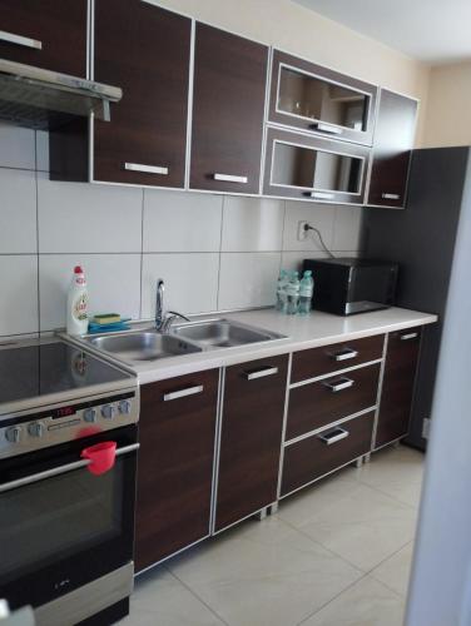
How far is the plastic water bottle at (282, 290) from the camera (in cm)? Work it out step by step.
Opposite edges: (284, 269), (280, 311)
Real size ≈ 22.6 cm
Size in pixels = √((284 − 280)² + (311 − 269)²) = 42 px
Focal length ≈ 500 px
Depth = focal length × real size / size in pixels = 500 × 22.6 / 42 = 269.0 cm
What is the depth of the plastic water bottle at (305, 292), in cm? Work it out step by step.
Opposite edges: (308, 270), (303, 314)
Real size ≈ 23.8 cm
Size in pixels = √((308 − 303)² + (314 − 270)²) = 44 px
Depth = focal length × real size / size in pixels = 500 × 23.8 / 44 = 270.5 cm
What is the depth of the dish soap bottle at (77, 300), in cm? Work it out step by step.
Opposite edges: (77, 265), (77, 336)
Real size ≈ 27.3 cm
Size in pixels = 336 − 265 = 71 px
Depth = focal length × real size / size in pixels = 500 × 27.3 / 71 = 192.3 cm
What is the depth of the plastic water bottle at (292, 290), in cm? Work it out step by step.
Opposite edges: (294, 271), (291, 314)
Real size ≈ 22.9 cm
Size in pixels = √((294 − 291)² + (314 − 271)²) = 43 px
Depth = focal length × real size / size in pixels = 500 × 22.9 / 43 = 266.3 cm
